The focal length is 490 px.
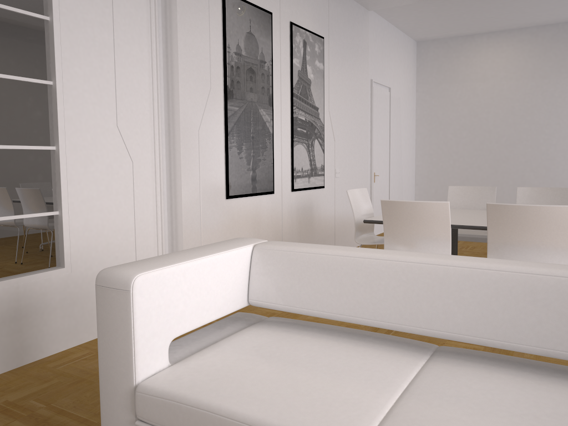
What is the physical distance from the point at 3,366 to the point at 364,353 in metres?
2.24

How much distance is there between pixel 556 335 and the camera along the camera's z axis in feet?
4.84

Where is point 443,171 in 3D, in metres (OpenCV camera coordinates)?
(3.08, -0.61, 9.50)

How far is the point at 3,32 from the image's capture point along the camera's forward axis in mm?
2811

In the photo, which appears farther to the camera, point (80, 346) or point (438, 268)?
point (80, 346)

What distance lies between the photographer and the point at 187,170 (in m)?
3.86

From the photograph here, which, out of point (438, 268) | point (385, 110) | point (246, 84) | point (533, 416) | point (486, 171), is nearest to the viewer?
point (533, 416)

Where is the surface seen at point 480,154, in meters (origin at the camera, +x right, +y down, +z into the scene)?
(3.65, -0.90, 9.14)

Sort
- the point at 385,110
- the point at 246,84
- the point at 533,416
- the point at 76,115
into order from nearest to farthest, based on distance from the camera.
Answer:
the point at 533,416 < the point at 76,115 < the point at 246,84 < the point at 385,110

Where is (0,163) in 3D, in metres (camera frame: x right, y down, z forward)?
(-1.63, -0.23, 2.83)

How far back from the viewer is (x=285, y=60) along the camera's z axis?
16.7 feet

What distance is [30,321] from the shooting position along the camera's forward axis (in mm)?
2966

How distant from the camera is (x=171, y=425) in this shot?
146 centimetres

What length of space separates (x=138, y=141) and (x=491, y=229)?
254 cm

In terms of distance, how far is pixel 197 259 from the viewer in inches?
70.5

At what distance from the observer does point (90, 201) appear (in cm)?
330

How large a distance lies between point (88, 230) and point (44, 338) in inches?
28.4

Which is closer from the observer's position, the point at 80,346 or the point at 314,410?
the point at 314,410

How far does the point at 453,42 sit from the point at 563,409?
901cm

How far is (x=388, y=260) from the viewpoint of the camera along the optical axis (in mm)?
1773

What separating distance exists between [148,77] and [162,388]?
2747 mm

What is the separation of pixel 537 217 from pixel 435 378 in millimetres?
1846

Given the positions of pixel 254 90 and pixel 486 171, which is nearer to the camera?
pixel 254 90
